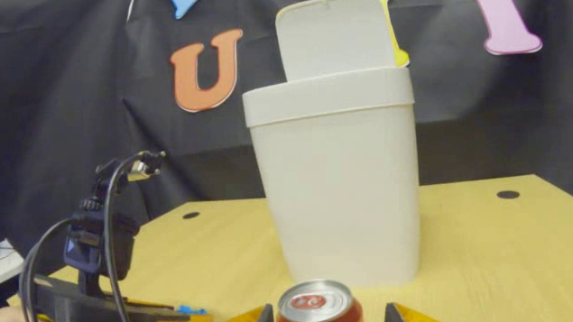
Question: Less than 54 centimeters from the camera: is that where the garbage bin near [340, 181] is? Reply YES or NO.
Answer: YES

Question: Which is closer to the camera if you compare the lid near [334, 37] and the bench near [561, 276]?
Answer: Looks like the bench.

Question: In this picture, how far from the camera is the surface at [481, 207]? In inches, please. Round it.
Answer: The camera is 19 inches from the surface at [481, 207].

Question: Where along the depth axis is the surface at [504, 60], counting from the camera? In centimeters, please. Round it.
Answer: 53 centimeters.

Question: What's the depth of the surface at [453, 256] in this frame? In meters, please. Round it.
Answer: The camera is 0.35 meters from the surface at [453, 256].

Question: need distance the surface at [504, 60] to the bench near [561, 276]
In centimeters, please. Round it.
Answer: Around 59 centimeters, point to point.

